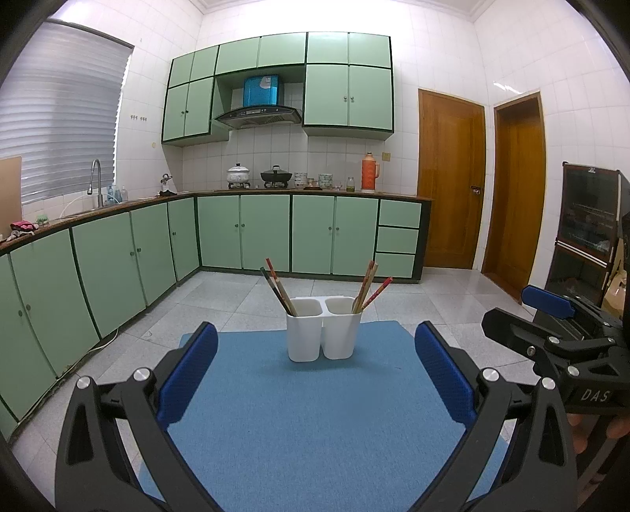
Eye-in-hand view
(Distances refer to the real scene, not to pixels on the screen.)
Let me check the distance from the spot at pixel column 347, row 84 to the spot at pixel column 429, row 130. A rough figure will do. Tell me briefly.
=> Around 104 centimetres, point to point.
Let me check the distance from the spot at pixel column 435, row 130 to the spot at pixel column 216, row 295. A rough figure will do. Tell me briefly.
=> Around 269 centimetres, point to point.
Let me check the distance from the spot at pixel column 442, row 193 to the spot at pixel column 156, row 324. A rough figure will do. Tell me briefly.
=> Around 288 centimetres, point to point.
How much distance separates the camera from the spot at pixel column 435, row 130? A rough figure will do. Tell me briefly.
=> Roughly 212 centimetres from the viewpoint.
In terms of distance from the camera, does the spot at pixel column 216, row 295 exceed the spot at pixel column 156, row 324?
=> yes
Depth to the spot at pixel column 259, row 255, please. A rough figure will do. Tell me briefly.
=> 215 centimetres from the camera.
